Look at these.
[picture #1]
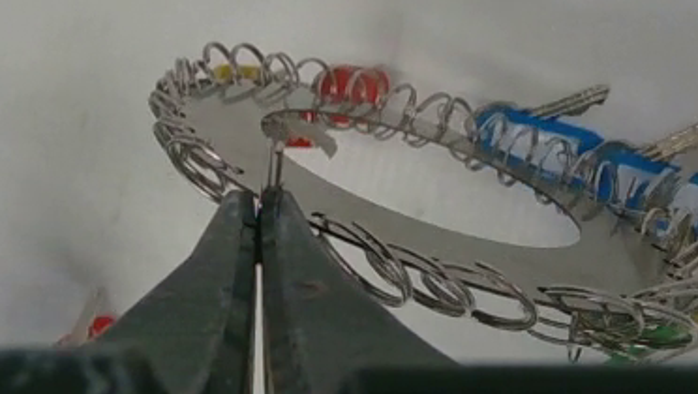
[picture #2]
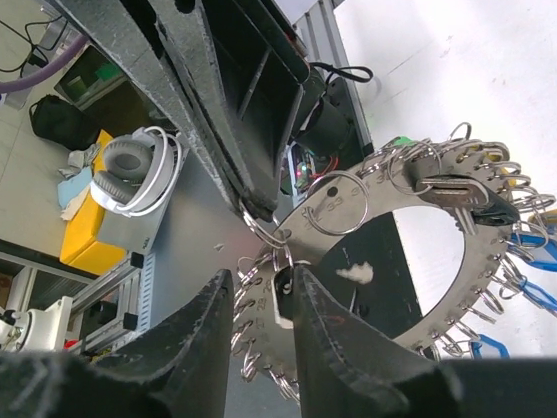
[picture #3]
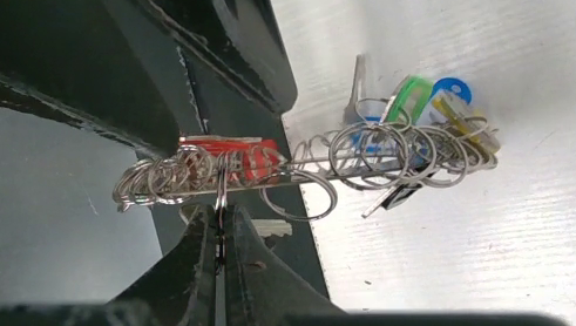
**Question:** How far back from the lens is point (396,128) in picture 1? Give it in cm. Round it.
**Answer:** About 32 cm from the camera.

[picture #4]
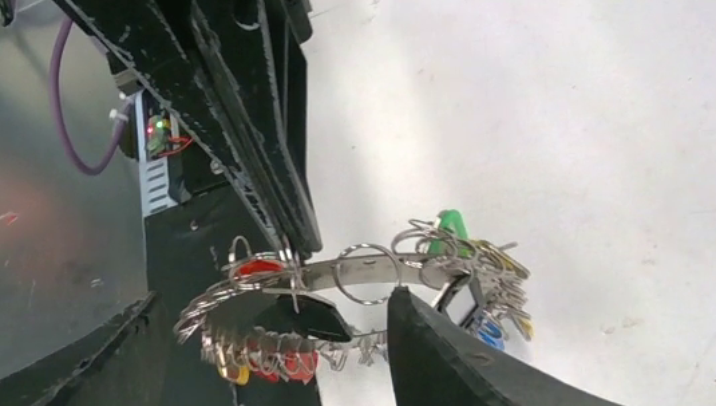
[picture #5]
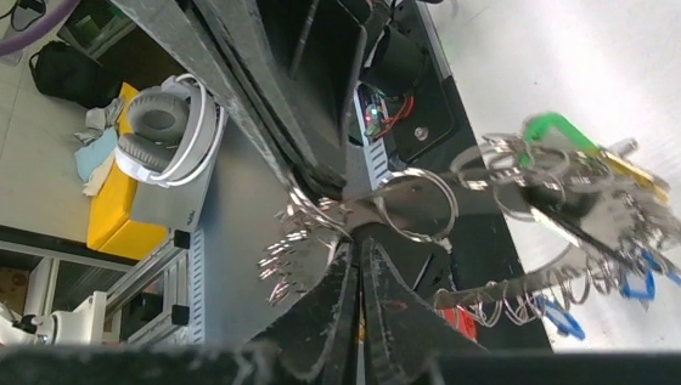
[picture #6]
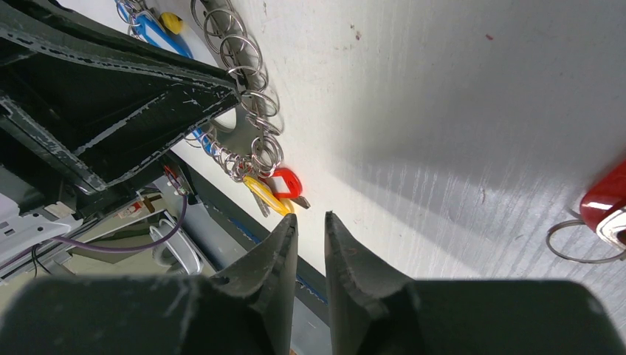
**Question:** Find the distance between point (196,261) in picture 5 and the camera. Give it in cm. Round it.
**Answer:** 78 cm from the camera.

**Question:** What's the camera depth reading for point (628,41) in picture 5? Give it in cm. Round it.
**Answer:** I'd estimate 38 cm.

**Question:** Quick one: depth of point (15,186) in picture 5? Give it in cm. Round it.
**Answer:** I'd say 245 cm.

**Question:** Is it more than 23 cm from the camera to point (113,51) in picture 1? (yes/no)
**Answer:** yes

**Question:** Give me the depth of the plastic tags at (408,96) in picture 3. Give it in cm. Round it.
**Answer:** Roughly 30 cm.

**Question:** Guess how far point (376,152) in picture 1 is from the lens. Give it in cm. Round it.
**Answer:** Maybe 34 cm.

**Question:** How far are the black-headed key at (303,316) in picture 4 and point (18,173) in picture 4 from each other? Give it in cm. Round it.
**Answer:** My estimate is 48 cm.

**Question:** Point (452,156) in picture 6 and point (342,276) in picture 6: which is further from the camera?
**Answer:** That would be point (452,156) in picture 6.

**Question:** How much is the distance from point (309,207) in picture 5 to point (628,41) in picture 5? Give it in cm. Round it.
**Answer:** It comes to 34 cm.

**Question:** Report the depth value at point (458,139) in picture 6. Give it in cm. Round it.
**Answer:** Looks like 10 cm.

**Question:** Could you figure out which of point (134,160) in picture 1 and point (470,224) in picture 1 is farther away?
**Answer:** I'd go with point (134,160) in picture 1.

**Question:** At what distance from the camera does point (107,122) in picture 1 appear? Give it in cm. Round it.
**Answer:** Around 40 cm.

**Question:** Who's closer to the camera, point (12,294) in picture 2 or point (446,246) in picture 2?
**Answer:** That's point (446,246) in picture 2.

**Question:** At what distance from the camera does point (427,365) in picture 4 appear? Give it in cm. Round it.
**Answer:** Somewhere near 11 cm.

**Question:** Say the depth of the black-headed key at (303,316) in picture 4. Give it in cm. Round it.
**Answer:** Roughly 21 cm from the viewpoint.

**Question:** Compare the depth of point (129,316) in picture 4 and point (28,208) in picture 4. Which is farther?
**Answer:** Point (28,208) in picture 4 is the more distant one.

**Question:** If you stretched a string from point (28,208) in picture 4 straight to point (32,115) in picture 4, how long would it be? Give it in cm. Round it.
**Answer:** Close to 12 cm.

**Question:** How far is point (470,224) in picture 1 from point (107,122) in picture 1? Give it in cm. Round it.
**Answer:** My estimate is 19 cm.

